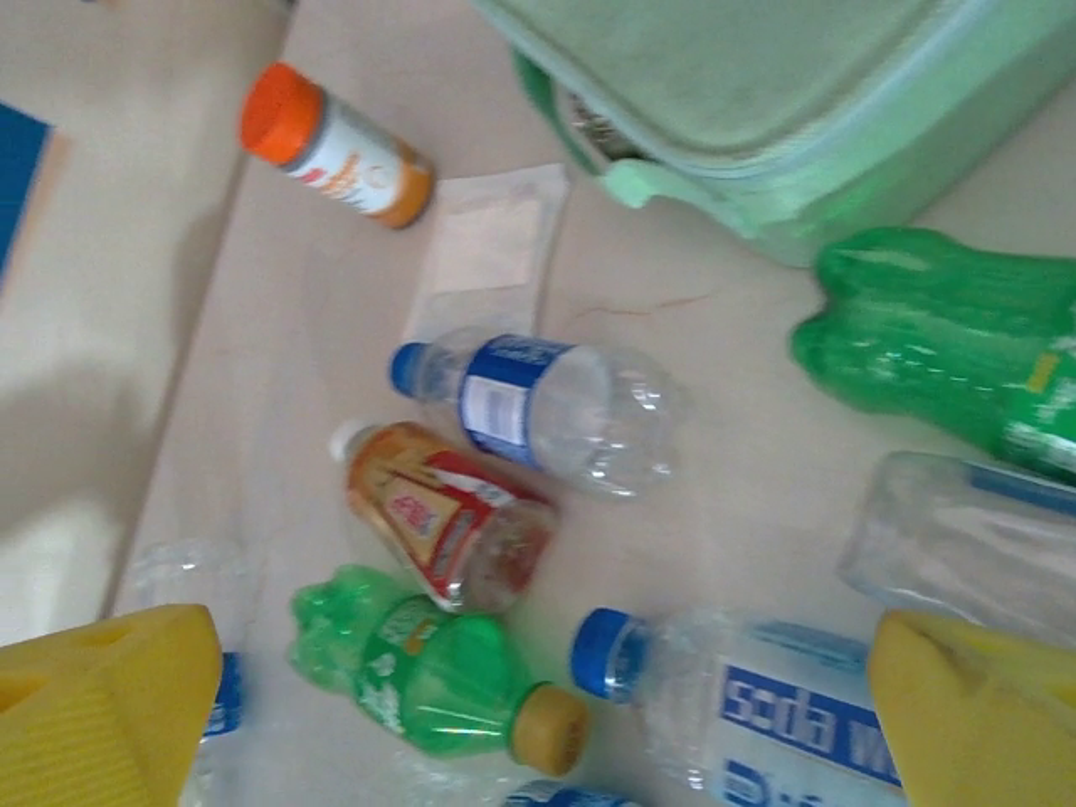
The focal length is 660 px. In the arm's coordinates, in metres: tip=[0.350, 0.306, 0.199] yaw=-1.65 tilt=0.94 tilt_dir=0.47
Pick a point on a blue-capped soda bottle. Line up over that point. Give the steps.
Blue-capped soda bottle: pixel (757, 706)
Spot straight below the gripper: (838, 619)
Gap right in the picture ≈ -0.013 m
Gap up in the picture ≈ -0.024 m
Picture right, in the arm's axes = (cos(yaw), sin(yaw)) = (cos(-1.65), sin(-1.65)) = (-0.079, -0.997)
Picture up, in the arm's axes = (-sin(yaw), cos(yaw)) = (0.997, -0.079)
Move = gap right * picture right + gap up * picture up = -0.013 * (-0.079, -0.997) + (-0.024) * (0.997, -0.079) = (-0.023, 0.015) m
New position = tip + move = (0.350, 0.306) + (-0.023, 0.015) = (0.327, 0.321) m
Length of the move = sqrt((-0.023)^2 + 0.015^2) = 0.027 m
Lined up before the move (within 0.02 m)? 0.027 >= 0.02, so no
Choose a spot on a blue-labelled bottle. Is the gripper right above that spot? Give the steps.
Blue-labelled bottle: pixel (545, 404)
Spot straight below the gripper: (838, 619)
Gap right in the picture ≈ -0.087 m
Gap up in the picture ≈ 0.080 m
Picture right, in the arm's axes = (cos(yaw), sin(yaw)) = (cos(-1.65), sin(-1.65)) = (-0.079, -0.997)
Picture up, in the arm's axes = (-sin(yaw), cos(yaw)) = (0.997, -0.079)
Move = gap right * picture right + gap up * picture up = -0.087 * (-0.079, -0.997) + 0.080 * (0.997, -0.079) = (0.087, 0.080) m
New position = tip + move = (0.350, 0.306) + (0.087, 0.080) = (0.437, 0.386) m
Length of the move = sqrt(0.087^2 + 0.080^2) = 0.118 m
Lined up (within 0.02 m)? 0.118 >= 0.02, so no
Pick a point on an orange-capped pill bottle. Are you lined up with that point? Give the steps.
Orange-capped pill bottle: pixel (328, 143)
Spot straight below the gripper: (838, 619)
Gap right in the picture ≈ -0.214 m
Gap up in the picture ≈ 0.246 m
Picture right, in the arm's axes = (cos(yaw), sin(yaw)) = (cos(-1.65), sin(-1.65)) = (-0.079, -0.997)
Picture up, in the arm's axes = (-sin(yaw), cos(yaw)) = (0.997, -0.079)
Move = gap right * picture right + gap up * picture up = -0.214 * (-0.079, -0.997) + 0.246 * (0.997, -0.079) = (0.262, 0.194) m
New position = tip + move = (0.350, 0.306) + (0.262, 0.194) = (0.612, 0.500) m
Length of the move = sqrt(0.262^2 + 0.194^2) = 0.326 m
Lined up (within 0.02 m)? 0.326 >= 0.02, so no
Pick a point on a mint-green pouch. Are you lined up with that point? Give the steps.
Mint-green pouch: pixel (792, 118)
Spot straight below the gripper: (838, 619)
Gap right in the picture ≈ 0.025 m (as if seen from straight overhead; perspective puts the point's pixel left of the landing spot)
Gap up in the picture ≈ 0.139 m
Picture right, in the arm's axes = (cos(yaw), sin(yaw)) = (cos(-1.65), sin(-1.65)) = (-0.079, -0.997)
Picture up, in the arm's axes = (-sin(yaw), cos(yaw)) = (0.997, -0.079)
Move = gap right * picture right + gap up * picture up = 0.025 * (-0.079, -0.997) + 0.139 * (0.997, -0.079) = (0.137, -0.036) m
New position = tip + move = (0.350, 0.306) + (0.137, -0.036) = (0.487, 0.270) m
Length of the move = sqrt(0.137^2 + (-0.036)^2) = 0.142 m
Lined up (within 0.02 m)? 0.142 >= 0.02, so no
